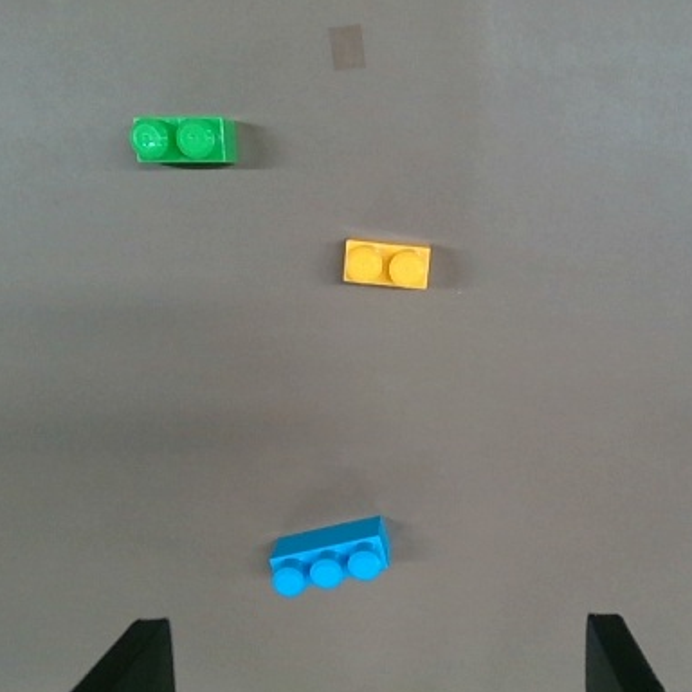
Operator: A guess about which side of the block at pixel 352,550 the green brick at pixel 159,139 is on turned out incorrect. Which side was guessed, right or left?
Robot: right
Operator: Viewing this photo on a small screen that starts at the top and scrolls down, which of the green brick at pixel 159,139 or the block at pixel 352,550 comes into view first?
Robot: the green brick
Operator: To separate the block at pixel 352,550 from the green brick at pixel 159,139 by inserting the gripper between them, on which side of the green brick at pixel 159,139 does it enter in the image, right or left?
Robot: right
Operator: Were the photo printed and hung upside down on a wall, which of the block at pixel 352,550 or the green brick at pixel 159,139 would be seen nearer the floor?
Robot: the green brick
